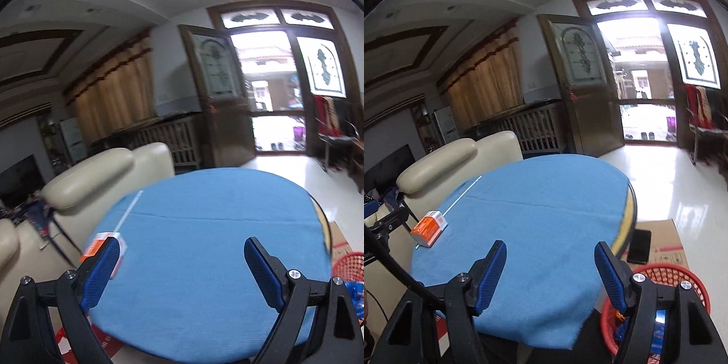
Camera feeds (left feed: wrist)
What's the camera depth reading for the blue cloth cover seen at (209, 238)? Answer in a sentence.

The distance between the lens and the blue cloth cover seen at (209, 238) is 0.47 m.

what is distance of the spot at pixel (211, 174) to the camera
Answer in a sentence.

The photo places the spot at pixel (211, 174) at a depth of 0.87 m.

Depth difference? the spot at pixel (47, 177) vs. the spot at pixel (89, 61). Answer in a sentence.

Behind the spot at pixel (89, 61), at a greater camera distance, sits the spot at pixel (47, 177), by 0.61 m.

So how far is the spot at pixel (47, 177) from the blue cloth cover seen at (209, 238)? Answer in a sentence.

From the spot at pixel (47, 177) to the blue cloth cover seen at (209, 238) it is 4.43 m.

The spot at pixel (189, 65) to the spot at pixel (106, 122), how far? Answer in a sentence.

Measured in 3D, the distance from the spot at pixel (189, 65) to the spot at pixel (106, 122) is 2.50 m.

